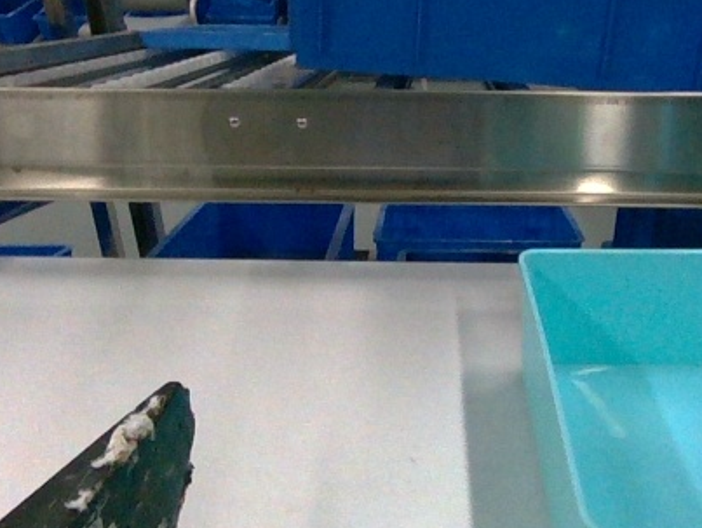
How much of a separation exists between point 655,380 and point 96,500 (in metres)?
0.51

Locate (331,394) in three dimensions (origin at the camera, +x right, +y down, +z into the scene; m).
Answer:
(-0.013, 0.096, 0.529)

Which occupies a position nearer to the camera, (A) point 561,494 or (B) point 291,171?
(A) point 561,494

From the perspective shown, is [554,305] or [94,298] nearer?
[554,305]

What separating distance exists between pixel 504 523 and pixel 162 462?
1.207 ft

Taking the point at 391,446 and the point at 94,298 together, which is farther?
the point at 94,298

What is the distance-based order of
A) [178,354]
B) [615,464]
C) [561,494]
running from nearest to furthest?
[561,494], [615,464], [178,354]

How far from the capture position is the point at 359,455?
1.553 ft

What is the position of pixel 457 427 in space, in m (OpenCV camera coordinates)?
(0.074, 0.114, 0.489)

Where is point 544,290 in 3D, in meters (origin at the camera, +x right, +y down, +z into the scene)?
(0.140, 0.019, 0.501)

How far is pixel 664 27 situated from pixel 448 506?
522mm

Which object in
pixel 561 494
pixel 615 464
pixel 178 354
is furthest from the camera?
pixel 178 354

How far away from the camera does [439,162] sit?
600 mm

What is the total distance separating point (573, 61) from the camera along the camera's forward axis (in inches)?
27.52

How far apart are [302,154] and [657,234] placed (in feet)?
2.06

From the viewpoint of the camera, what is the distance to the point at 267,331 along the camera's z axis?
60.4 cm

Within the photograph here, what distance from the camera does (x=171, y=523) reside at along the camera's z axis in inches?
3.72

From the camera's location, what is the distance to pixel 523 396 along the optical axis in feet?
1.68

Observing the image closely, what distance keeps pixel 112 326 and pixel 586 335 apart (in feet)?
1.29

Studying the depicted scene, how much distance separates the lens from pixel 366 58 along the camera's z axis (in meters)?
0.73

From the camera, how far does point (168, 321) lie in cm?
62.7

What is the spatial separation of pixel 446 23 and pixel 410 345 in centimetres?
34.1

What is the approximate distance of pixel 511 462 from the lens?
45.8cm
